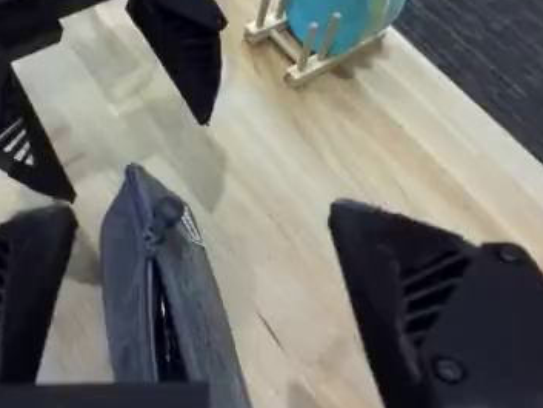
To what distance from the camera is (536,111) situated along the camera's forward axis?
1.809m

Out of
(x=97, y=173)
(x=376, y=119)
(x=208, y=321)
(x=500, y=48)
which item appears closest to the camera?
(x=208, y=321)

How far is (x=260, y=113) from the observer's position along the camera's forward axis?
53.5cm

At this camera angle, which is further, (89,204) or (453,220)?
(453,220)

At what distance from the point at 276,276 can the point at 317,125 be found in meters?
0.160

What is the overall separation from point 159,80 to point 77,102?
0.081 metres

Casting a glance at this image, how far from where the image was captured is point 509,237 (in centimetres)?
51.5

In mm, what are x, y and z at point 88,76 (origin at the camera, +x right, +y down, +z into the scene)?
(-176, -123, 521)

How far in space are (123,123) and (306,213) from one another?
0.184m

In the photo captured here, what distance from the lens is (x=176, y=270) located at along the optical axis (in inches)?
13.66

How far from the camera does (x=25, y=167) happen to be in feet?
0.977

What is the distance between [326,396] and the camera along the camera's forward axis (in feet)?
1.379

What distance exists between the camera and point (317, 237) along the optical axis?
48.1 cm

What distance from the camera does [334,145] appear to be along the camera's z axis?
53.2 centimetres

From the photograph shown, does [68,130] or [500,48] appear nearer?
[68,130]

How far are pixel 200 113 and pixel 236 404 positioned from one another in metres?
0.188

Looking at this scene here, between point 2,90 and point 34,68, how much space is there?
0.251 metres

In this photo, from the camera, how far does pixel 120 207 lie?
1.276ft

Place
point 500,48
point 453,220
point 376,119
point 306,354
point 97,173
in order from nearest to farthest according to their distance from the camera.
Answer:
point 306,354, point 97,173, point 453,220, point 376,119, point 500,48

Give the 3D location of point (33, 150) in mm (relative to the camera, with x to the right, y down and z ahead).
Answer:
(-134, -30, 302)

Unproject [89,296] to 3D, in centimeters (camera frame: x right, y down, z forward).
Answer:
(-13.9, 7.1, 42.0)

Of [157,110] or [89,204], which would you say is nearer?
[89,204]

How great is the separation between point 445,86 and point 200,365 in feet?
1.317
